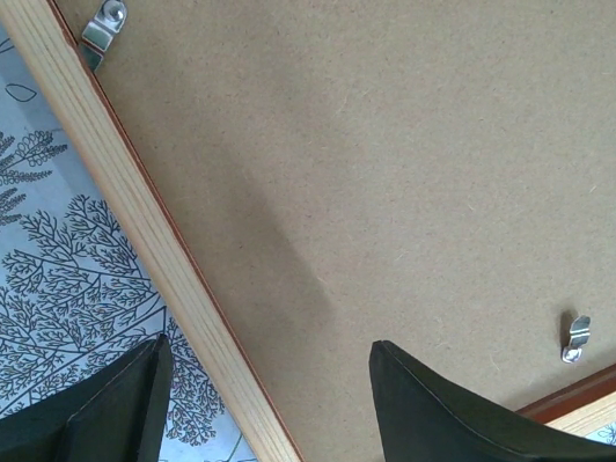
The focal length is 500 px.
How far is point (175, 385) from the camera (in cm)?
19.3
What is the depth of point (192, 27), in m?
0.15
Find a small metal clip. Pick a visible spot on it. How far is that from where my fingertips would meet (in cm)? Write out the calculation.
Where the fingertips would meet: at (270, 346), depth ≈ 14.9 cm
Small metal clip: at (580, 324), depth ≈ 19.4 cm
Forward = object depth - fingertip depth = 19.4 - 14.9 = 4.5 cm
Right of the fingertips ≈ 12.1 cm
Down from the fingertips ≈ -0.2 cm
Total distance = √(forward² + right² + down²) = √(4.5² + 12.1² + (-0.2)²) = 12.9 cm
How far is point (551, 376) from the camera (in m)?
0.20
